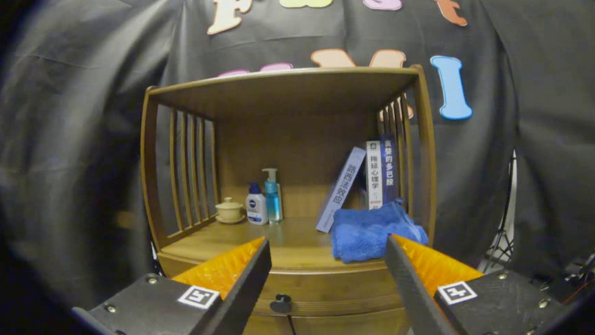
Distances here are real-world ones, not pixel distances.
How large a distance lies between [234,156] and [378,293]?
0.58 metres

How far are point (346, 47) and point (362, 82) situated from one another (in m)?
0.44

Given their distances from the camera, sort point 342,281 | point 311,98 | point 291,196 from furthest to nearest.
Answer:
point 291,196, point 311,98, point 342,281

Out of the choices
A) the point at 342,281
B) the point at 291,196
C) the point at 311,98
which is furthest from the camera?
the point at 291,196

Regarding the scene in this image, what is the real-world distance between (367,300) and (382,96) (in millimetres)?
488

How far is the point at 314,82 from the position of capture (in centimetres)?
39.1

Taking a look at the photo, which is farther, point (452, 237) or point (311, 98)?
point (452, 237)

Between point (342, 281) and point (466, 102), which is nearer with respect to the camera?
point (342, 281)

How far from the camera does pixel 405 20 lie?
656 millimetres

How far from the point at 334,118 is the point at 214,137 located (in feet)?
1.25

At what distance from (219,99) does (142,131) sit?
7.66 inches

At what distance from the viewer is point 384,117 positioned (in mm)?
563

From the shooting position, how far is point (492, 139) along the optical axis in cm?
66.6

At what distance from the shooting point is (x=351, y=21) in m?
0.68

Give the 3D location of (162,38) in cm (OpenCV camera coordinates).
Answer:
(-64.9, -64.1, 72.3)

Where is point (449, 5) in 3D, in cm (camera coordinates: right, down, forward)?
(69.5, -89.5, 61.0)

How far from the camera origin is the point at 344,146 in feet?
2.15

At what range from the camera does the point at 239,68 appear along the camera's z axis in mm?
746

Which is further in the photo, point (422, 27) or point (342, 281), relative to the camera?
point (422, 27)

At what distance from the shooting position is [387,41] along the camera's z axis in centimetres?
67.6

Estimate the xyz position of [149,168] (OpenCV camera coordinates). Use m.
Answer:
(-0.307, 0.007, 0.394)

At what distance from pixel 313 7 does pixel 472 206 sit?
1154 mm

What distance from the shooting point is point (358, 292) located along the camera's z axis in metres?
0.32
